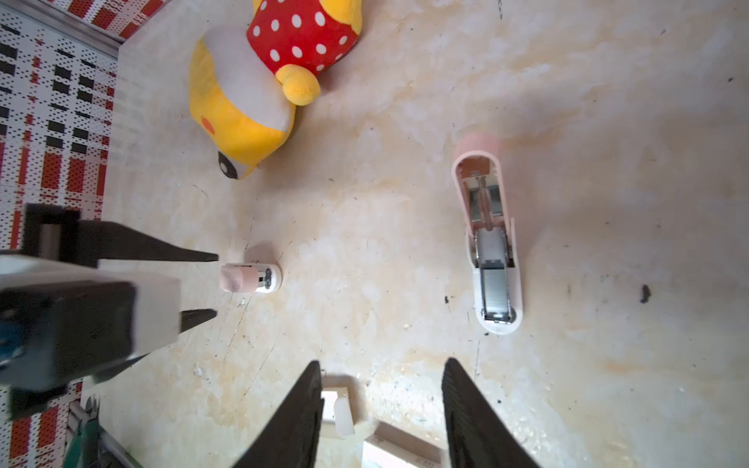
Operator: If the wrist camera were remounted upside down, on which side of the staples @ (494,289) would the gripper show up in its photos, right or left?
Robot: right
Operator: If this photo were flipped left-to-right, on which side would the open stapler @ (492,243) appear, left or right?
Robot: left
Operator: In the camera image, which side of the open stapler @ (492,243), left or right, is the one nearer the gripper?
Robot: left
